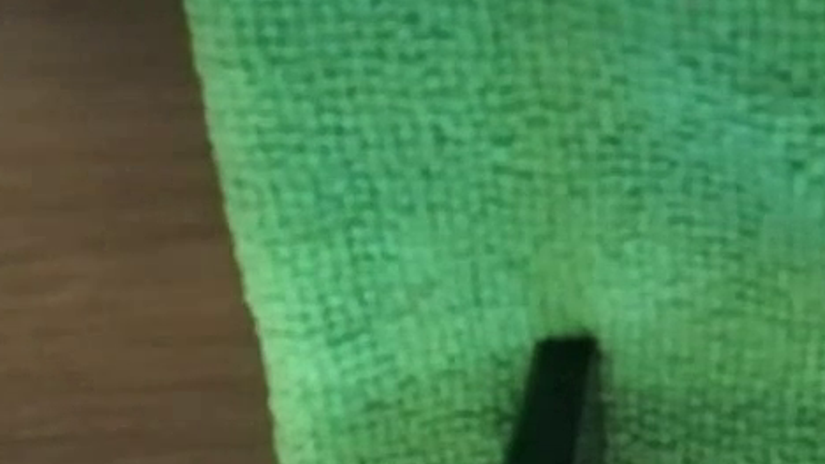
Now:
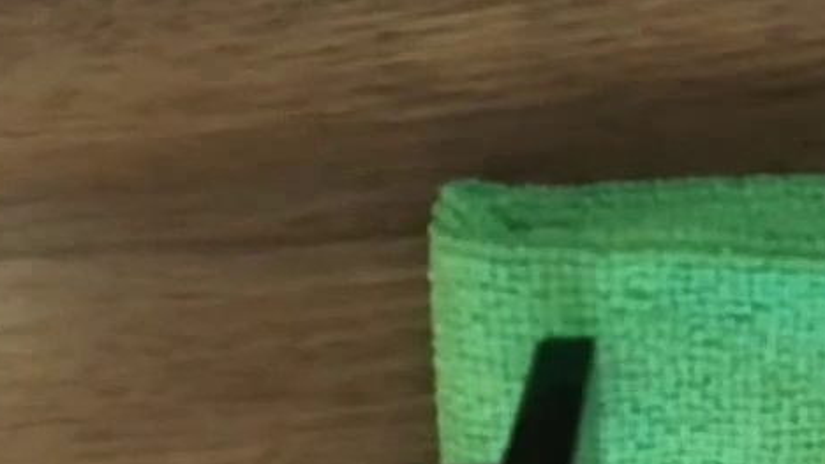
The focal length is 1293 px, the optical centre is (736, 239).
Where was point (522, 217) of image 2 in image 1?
out of view
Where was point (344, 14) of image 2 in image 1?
out of view
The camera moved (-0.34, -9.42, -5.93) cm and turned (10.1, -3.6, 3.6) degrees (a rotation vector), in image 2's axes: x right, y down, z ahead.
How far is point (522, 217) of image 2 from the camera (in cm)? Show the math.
Match in image 1: out of view, so can't triangulate
Estimated depth ≈ 16.3 cm
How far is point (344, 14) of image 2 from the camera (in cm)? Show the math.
Match in image 1: out of view, so can't triangulate
Estimated depth ≈ 16.7 cm
